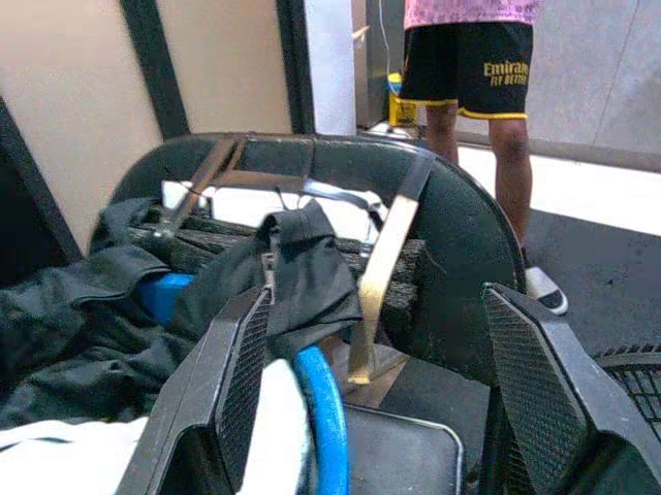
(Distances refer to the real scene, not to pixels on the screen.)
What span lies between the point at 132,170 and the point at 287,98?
636 millimetres

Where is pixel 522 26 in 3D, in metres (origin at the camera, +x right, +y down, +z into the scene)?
(0.425, -0.488, 0.950)

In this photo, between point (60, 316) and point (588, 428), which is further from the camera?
point (60, 316)

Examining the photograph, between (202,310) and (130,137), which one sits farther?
(130,137)

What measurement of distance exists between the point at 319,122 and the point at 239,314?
1.008m

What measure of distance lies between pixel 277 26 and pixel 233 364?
38.64 inches

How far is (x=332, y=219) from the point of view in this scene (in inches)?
12.00

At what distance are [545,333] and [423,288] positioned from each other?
0.865ft

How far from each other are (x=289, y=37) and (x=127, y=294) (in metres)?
0.805

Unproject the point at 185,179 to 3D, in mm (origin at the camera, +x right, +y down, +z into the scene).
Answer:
(-135, -57, 384)

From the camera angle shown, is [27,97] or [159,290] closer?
[159,290]

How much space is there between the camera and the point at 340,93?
3.522 ft

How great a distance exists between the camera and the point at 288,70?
3.165 ft

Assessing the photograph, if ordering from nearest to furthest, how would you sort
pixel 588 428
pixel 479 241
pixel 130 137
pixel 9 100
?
1. pixel 588 428
2. pixel 479 241
3. pixel 9 100
4. pixel 130 137

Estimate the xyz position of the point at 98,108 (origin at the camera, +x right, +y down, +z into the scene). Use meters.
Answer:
(-0.403, -0.229, 0.718)

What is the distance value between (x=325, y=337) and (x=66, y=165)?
66.2cm

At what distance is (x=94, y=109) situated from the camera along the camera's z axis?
2.339 ft

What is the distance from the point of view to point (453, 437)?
50.8cm

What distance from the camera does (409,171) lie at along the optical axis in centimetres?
32.5

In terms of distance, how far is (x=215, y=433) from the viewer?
6.8 centimetres

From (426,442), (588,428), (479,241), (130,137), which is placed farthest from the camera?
(130,137)

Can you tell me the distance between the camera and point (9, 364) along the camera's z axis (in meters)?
0.292

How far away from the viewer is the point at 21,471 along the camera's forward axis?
177 mm
